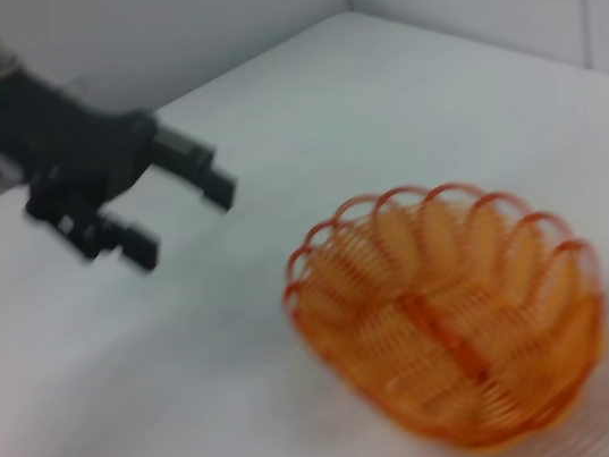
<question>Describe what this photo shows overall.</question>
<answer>A dark two-fingered gripper reaches in from the left over a plain white surface. On the right is an orange woven basket with a looped rim, holding a long reddish-orange object. The picture is rather blurry.</answer>
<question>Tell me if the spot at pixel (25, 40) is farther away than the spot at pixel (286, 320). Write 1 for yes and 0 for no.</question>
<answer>1</answer>
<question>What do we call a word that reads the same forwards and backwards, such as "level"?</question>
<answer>A word that reads the same in both directions is called a palindrome.</answer>
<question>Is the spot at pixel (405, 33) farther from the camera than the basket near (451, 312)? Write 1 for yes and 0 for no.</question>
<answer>1</answer>
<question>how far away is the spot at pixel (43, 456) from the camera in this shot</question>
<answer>Roughly 40.6 centimetres from the viewpoint.</answer>
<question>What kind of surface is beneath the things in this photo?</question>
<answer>A plain white surface</answer>
